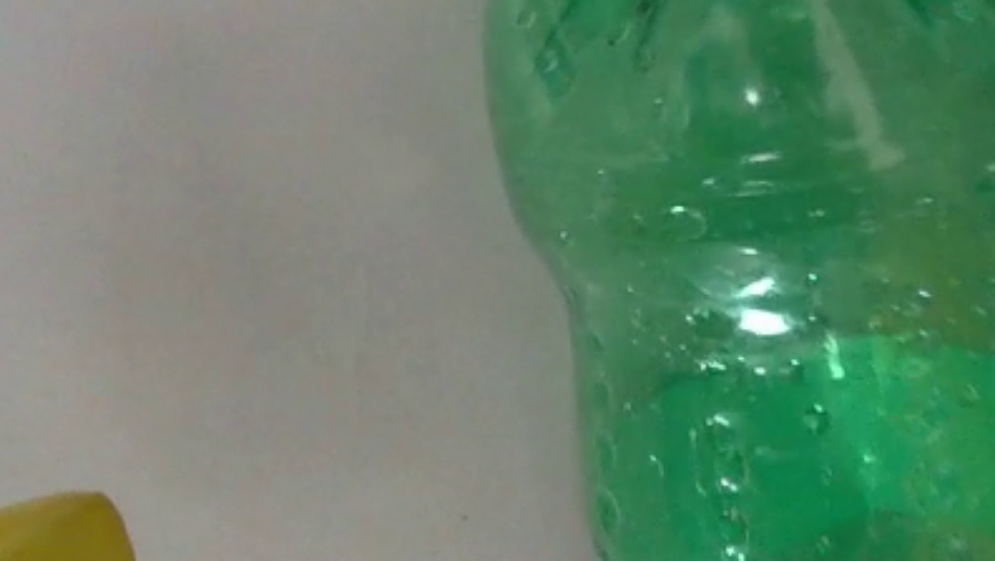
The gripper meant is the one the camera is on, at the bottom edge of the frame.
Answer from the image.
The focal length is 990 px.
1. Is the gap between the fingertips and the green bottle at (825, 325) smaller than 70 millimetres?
yes
